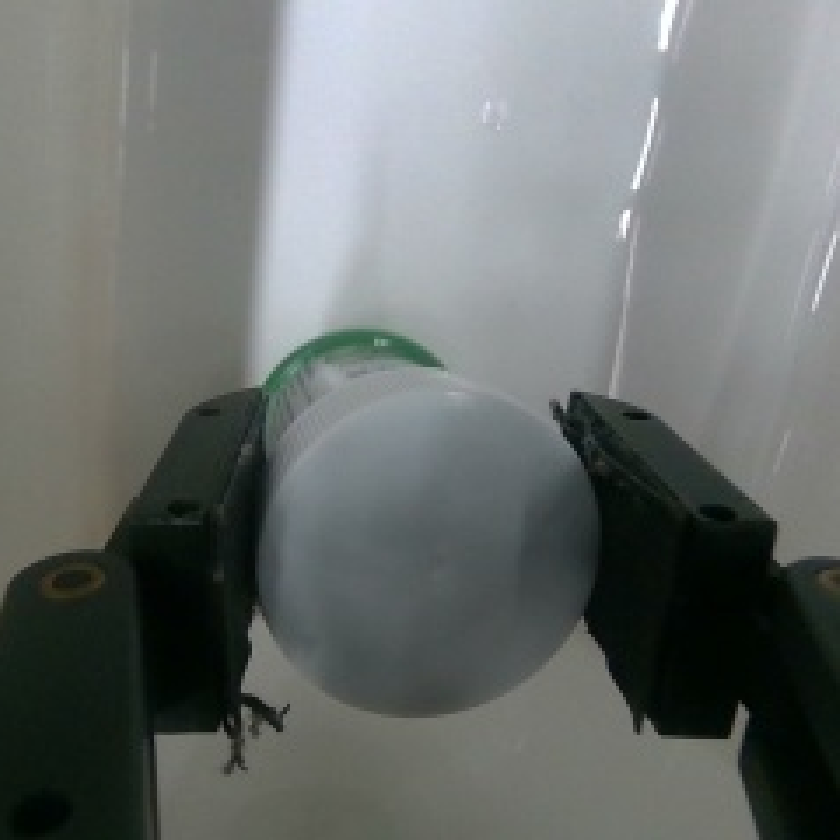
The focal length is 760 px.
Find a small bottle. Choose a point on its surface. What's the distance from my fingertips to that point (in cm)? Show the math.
Where the fingertips would meet: at (398, 463), depth ≈ 11.2 cm
Small bottle: at (421, 526), depth ≈ 8.4 cm
Forward = object depth - fingertip depth = 8.4 - 11.2 = -2.8 cm
Right of the fingertips ≈ 0.0 cm
Down from the fingertips ≈ 0.5 cm
Distance = √(forward² + right² + down²) = √((-2.8)² + 0.0² + 0.5²) = 2.8 cm
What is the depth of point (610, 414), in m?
0.10
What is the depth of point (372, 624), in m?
0.09
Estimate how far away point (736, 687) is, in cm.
7.6
